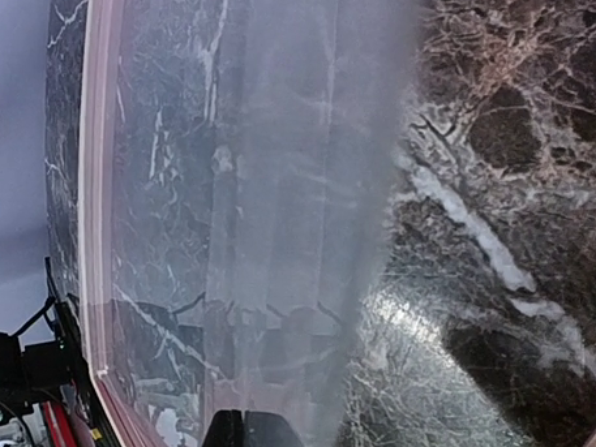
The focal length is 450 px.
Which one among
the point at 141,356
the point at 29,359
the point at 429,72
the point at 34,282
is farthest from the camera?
the point at 34,282

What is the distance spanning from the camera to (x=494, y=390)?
91 mm

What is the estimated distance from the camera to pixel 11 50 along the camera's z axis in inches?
19.72

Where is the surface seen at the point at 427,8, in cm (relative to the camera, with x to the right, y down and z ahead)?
(3.1, -4.8, 9.2)

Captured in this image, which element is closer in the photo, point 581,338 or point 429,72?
point 581,338

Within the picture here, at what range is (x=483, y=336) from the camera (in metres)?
0.093

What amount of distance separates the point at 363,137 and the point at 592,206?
0.063m

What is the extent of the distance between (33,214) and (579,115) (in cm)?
71.5

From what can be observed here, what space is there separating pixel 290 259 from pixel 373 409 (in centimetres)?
5.6

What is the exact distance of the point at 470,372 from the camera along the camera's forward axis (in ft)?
0.317

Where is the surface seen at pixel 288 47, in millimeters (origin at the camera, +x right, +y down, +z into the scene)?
(-2, -55, 133)

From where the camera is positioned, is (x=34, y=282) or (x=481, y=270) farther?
(x=34, y=282)

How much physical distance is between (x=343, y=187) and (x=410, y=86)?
3.5cm

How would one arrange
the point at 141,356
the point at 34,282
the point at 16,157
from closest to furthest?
the point at 141,356
the point at 16,157
the point at 34,282

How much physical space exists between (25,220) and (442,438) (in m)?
0.687

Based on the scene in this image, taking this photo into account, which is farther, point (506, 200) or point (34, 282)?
point (34, 282)

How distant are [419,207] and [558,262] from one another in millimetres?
36

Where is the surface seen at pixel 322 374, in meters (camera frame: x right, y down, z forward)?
(0.009, 0.050, 0.144)

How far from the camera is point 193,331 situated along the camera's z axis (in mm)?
216

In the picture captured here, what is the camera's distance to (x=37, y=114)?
1.841 ft

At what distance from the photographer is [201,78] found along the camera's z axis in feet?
0.578

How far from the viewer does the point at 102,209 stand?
0.300 metres

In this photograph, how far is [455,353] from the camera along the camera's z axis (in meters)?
0.099
